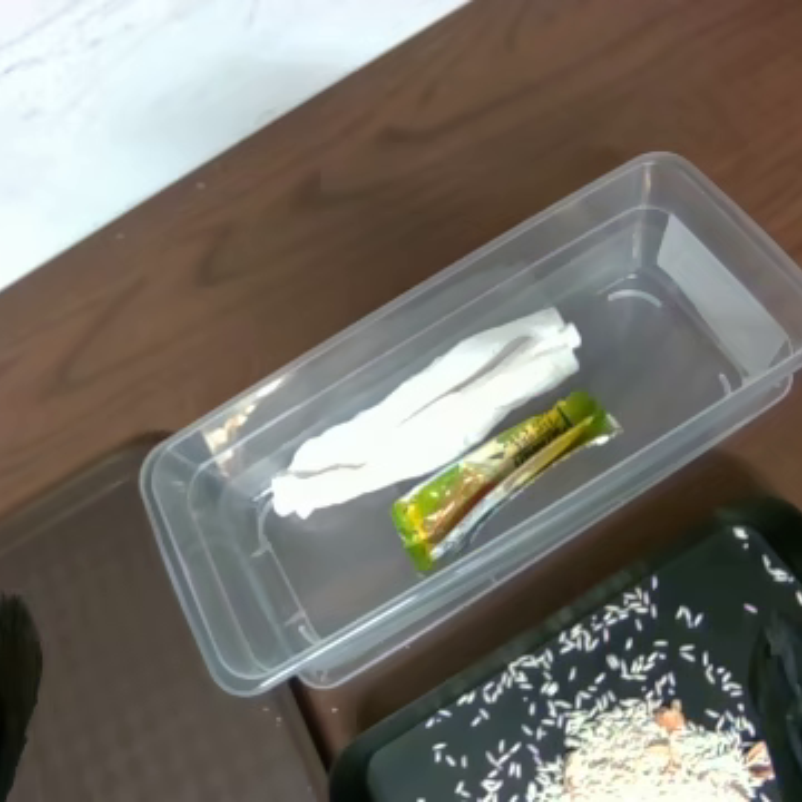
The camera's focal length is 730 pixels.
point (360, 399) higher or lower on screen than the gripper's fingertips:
Higher
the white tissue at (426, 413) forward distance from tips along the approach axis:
304 mm
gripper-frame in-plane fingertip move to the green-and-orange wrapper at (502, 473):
Right by 62 mm and down by 132 mm
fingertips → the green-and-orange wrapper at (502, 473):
311 mm
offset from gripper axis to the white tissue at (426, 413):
Right by 21 mm and down by 110 mm
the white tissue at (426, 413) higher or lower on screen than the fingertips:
Higher
